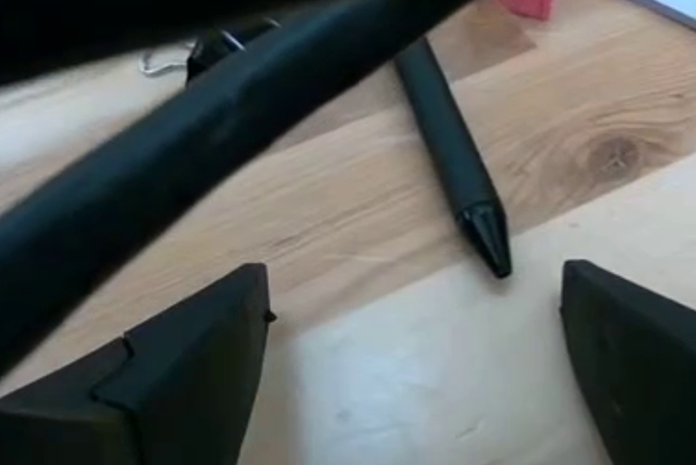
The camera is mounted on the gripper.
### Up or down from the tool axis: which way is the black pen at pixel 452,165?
up

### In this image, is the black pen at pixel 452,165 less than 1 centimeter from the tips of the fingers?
no

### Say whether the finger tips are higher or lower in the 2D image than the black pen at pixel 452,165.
lower

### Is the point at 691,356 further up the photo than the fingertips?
no

